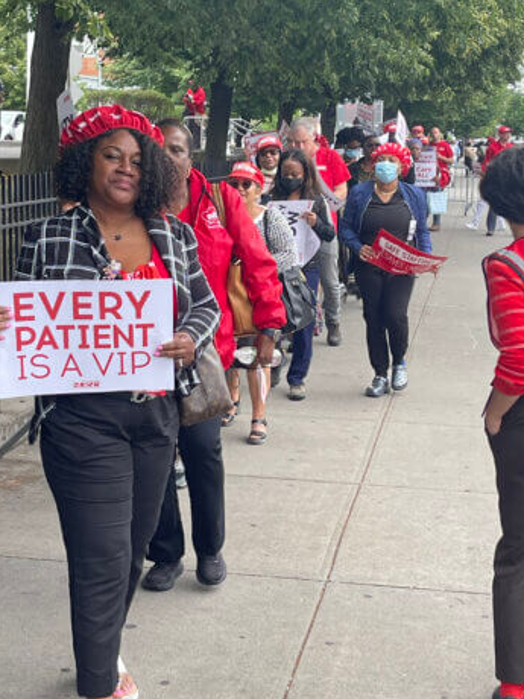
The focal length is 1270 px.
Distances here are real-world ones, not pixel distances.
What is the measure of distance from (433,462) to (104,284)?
3.94 metres

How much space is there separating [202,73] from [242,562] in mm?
16185

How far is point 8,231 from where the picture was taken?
7.92 meters

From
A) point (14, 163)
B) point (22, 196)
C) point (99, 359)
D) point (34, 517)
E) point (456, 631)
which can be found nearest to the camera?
point (99, 359)

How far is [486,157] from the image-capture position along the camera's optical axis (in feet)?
83.9

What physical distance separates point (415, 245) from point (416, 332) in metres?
3.25

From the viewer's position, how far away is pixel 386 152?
9100 mm

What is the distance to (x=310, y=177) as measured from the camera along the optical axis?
958cm

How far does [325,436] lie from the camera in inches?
309

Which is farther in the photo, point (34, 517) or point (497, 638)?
point (34, 517)

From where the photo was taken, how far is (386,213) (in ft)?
29.2

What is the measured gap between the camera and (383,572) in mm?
5322

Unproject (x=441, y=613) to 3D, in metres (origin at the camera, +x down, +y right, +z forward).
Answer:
(1.00, 0.68, 4.86)

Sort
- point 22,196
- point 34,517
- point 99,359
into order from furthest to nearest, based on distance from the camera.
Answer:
point 22,196, point 34,517, point 99,359

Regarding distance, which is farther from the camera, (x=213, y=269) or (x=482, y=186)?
(x=213, y=269)

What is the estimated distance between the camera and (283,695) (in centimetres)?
413

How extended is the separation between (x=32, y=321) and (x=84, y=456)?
1.40 ft

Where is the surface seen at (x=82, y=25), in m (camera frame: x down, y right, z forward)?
(-3.75, -2.07, 14.56)

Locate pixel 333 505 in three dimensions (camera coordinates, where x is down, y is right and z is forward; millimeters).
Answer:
(770, 354, 6322)

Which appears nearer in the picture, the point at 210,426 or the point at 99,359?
the point at 99,359

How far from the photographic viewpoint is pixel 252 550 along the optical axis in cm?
560

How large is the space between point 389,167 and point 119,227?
541 centimetres

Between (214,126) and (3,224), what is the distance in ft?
44.2
